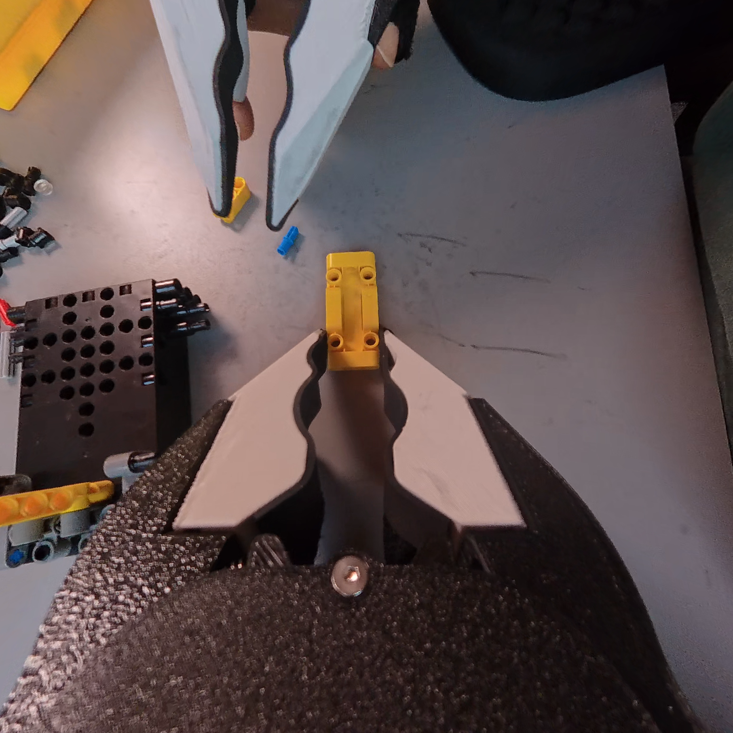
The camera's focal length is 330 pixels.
depth at the point at 647,107 ... 0.178 m.
distance from camera to the point at 87,552 ... 0.057 m.
lens-to-point at 189,64 distance ... 0.100 m.
less depth (the point at 338,434 vs the point at 450,0) ... The point at 338,434.
the point at 700,573 observed depth ... 0.131 m.
range to the point at 36,288 ... 0.165 m.
the point at 647,107 → the point at 36,288 length ... 0.335 m.
line length the point at 87,552 to the point at 189,64 ... 0.134 m.
